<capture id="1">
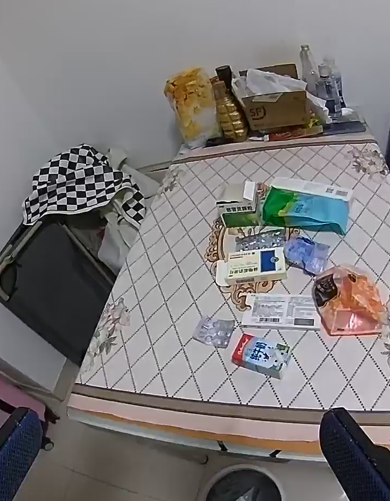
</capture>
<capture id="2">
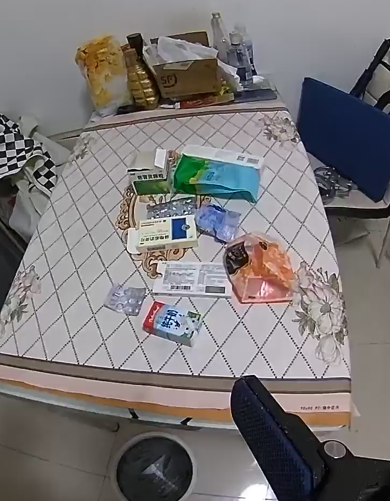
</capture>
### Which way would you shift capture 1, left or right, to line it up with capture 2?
Left.

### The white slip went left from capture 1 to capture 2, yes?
Yes.

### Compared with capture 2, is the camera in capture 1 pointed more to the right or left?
Left.

